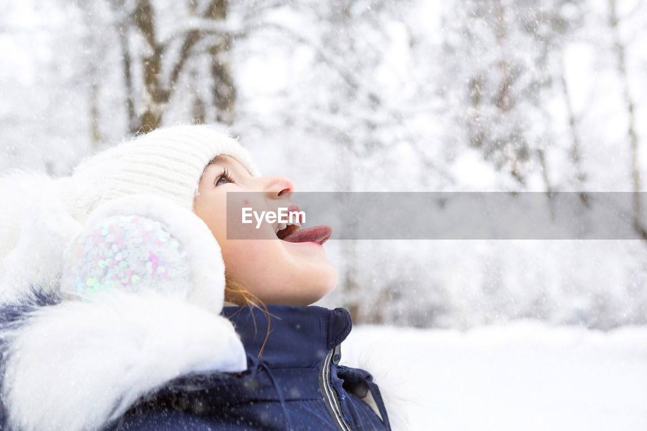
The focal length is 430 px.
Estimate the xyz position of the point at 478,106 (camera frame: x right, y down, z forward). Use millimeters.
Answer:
(1643, -1149, 4504)

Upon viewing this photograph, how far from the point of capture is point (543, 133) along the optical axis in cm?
443

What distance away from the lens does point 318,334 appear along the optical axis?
829 mm

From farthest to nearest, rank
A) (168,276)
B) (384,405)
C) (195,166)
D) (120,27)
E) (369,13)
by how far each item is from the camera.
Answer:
(369,13)
(120,27)
(384,405)
(195,166)
(168,276)

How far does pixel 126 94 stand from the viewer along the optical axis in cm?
329

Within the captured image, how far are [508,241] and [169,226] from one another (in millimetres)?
4858

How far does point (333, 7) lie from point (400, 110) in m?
1.22

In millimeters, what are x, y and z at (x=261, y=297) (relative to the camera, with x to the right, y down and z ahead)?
(-121, 161, 835)

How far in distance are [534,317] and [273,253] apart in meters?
4.96

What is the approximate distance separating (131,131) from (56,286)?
2.65 meters

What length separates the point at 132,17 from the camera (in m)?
3.44

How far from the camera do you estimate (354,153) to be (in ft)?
14.7

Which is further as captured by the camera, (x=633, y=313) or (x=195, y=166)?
(x=633, y=313)

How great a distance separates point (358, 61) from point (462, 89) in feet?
3.84

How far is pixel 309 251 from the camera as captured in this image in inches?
37.3

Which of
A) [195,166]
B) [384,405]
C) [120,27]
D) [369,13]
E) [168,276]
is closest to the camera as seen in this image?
[168,276]

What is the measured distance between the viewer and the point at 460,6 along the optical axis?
14.7 feet

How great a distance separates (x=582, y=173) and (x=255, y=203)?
4.51 metres

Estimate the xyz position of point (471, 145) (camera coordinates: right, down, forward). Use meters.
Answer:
(1.57, -0.74, 4.52)

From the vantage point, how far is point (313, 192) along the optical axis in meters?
4.72

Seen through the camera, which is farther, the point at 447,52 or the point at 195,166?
the point at 447,52

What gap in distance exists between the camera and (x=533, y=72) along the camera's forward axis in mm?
4391
